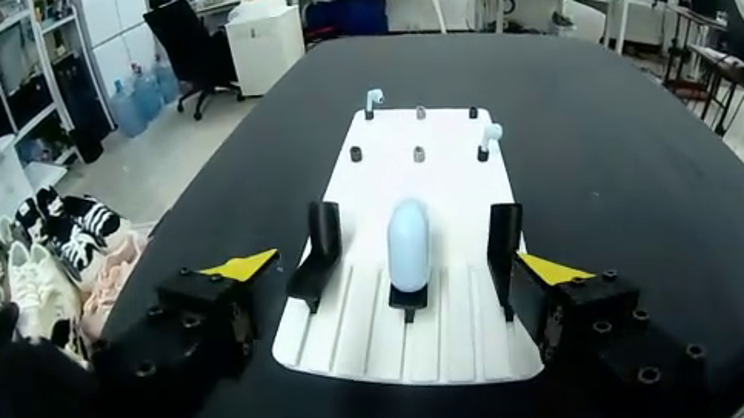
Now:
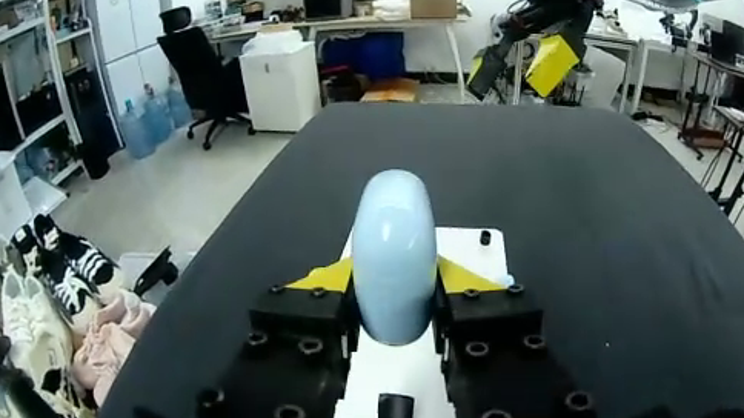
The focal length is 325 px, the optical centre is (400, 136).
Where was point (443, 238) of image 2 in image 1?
[434, 119]
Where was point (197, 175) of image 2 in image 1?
[191, 145]
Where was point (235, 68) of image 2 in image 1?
[222, 37]
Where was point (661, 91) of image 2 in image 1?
[643, 45]
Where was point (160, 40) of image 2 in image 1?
[146, 17]
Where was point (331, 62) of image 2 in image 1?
[315, 25]
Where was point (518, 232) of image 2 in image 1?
[503, 116]
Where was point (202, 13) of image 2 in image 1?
out of view
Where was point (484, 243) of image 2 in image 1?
[472, 117]
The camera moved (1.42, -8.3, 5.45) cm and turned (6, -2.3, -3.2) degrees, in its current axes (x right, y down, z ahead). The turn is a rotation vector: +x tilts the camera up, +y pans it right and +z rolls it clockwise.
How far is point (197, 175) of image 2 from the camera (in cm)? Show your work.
Match in image 1: (191, 145)
Lens distortion: too large to triangulate
Depth ≈ 185.5 cm
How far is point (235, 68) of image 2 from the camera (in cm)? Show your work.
Match in image 1: (222, 37)
Lens distortion: too large to triangulate
Depth ≈ 220.4 cm
